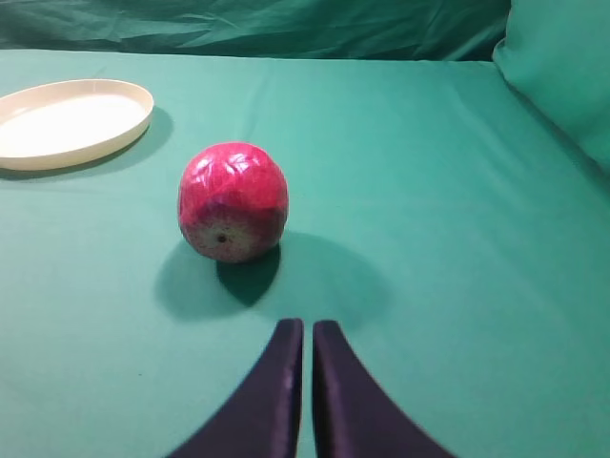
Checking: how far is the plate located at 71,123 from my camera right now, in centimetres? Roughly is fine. 52 centimetres
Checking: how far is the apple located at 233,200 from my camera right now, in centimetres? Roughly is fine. 29 centimetres
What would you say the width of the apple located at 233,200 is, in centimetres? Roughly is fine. 7 centimetres
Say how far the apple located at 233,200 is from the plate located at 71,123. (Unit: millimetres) 325 millimetres
